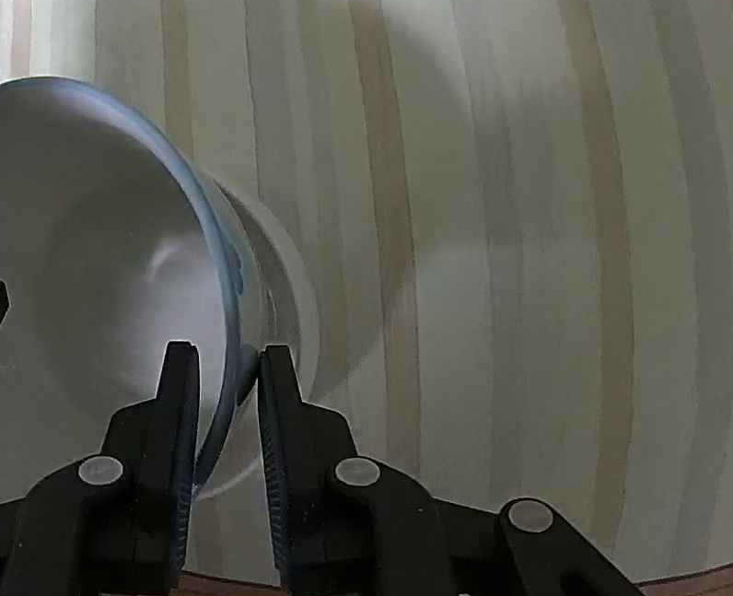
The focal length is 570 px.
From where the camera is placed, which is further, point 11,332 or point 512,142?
point 512,142

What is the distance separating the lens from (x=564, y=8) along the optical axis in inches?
7.56

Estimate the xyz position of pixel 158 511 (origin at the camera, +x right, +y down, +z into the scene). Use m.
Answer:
(-0.026, 0.030, 0.070)

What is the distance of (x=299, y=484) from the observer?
79 mm

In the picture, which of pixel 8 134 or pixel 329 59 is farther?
pixel 329 59

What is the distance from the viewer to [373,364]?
0.715ft

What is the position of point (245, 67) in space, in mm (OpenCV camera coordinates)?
(-48, -94, 217)

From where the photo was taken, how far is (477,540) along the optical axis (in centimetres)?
7.5

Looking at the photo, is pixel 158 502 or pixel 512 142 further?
pixel 512 142

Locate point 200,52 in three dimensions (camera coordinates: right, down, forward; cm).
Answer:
(-6.8, -10.5, 22.0)

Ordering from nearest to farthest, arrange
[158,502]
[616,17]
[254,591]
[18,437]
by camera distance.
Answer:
[158,502]
[18,437]
[616,17]
[254,591]

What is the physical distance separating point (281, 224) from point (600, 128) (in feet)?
0.425

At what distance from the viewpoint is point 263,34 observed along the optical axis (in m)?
0.214

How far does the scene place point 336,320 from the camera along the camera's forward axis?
0.719ft

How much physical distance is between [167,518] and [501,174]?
0.170 meters

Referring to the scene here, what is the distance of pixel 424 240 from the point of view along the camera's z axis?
211 millimetres

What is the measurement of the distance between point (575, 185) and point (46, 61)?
252mm

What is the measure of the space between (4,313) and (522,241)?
175 mm

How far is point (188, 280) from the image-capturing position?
0.161 m

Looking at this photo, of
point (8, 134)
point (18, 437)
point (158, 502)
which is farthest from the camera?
point (18, 437)

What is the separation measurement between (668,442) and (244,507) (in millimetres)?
177

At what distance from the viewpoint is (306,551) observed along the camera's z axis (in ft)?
0.229

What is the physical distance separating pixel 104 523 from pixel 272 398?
3.8cm
